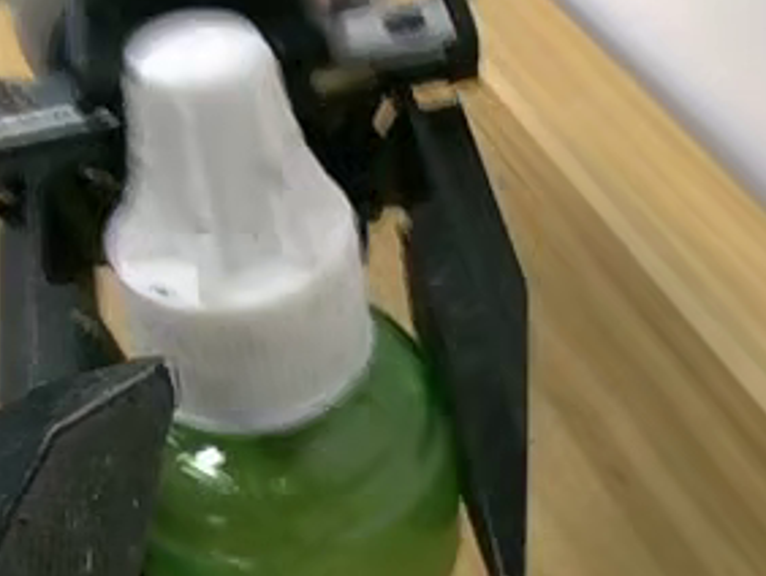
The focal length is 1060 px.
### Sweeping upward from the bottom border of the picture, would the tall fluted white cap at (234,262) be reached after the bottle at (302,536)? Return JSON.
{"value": "yes"}

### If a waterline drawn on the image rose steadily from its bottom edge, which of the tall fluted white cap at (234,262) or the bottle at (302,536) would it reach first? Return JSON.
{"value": "the bottle"}

